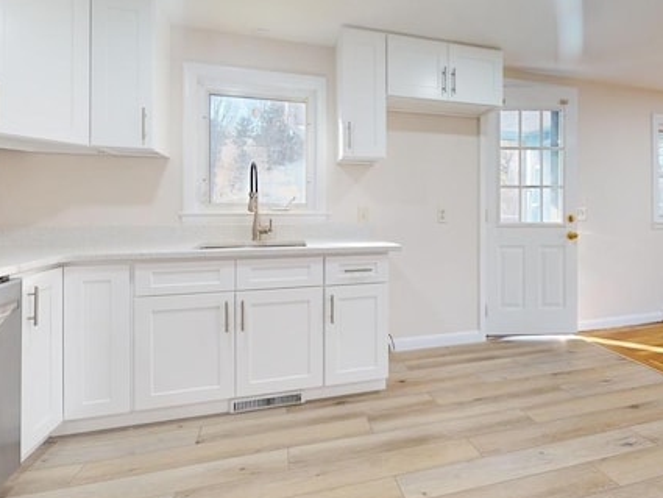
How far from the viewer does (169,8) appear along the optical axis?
2694 mm

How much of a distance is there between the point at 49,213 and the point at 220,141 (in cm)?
109

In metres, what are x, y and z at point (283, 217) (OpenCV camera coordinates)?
(-0.32, -0.22, 3.03)

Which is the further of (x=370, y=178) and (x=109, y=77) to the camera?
(x=370, y=178)

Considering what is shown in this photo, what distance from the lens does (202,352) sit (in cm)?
231

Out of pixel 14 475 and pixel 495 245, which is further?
pixel 495 245

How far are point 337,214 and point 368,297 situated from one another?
0.85 m

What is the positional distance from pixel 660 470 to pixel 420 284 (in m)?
1.99

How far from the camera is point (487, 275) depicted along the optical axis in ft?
11.4

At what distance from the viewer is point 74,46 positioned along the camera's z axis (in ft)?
7.69

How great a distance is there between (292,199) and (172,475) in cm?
185

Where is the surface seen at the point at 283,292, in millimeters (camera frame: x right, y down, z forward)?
(-254, 246, 2395)

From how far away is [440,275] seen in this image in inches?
134

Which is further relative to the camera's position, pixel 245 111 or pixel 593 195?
pixel 593 195

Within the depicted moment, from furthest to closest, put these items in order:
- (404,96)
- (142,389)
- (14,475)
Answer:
(404,96) > (142,389) > (14,475)

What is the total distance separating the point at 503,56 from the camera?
320 cm

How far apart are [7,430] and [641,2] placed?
3.82 m

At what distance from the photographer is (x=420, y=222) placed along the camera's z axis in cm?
335

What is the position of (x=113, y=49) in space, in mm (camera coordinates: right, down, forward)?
(-1161, -1081, 2450)

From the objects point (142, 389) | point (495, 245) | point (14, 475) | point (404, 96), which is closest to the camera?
point (14, 475)

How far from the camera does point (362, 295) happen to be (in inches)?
98.9

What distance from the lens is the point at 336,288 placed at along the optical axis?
2469 mm

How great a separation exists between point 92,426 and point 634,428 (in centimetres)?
274
